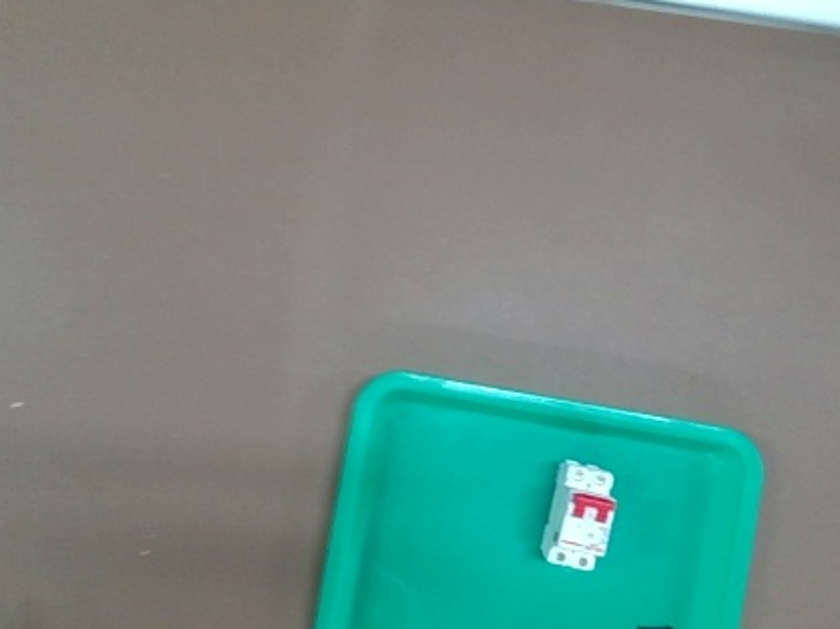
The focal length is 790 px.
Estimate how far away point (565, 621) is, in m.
0.644
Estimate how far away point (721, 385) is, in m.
0.655
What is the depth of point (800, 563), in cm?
65.3
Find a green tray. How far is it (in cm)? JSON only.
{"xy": [448, 619], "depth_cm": 64.0}
